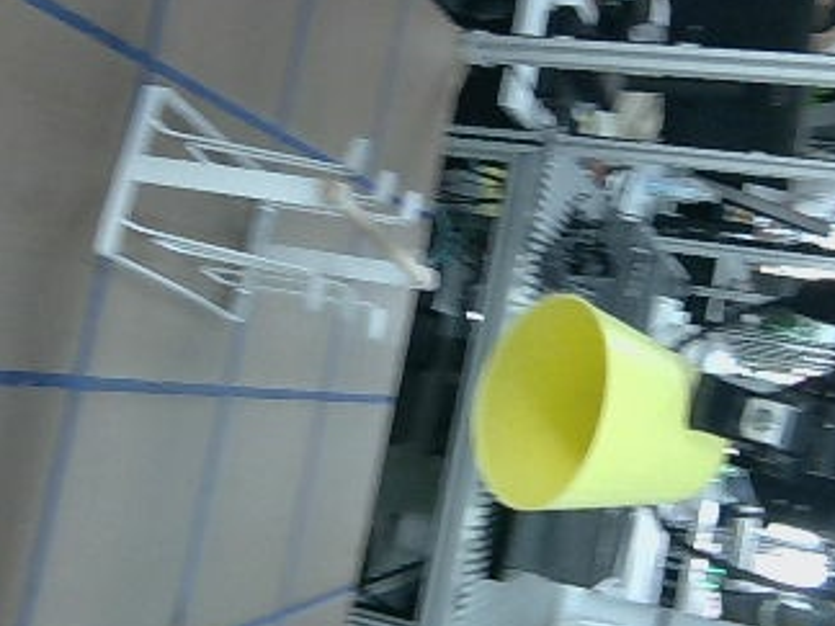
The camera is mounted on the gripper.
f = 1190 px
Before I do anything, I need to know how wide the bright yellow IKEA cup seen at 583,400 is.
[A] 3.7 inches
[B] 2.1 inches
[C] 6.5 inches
A
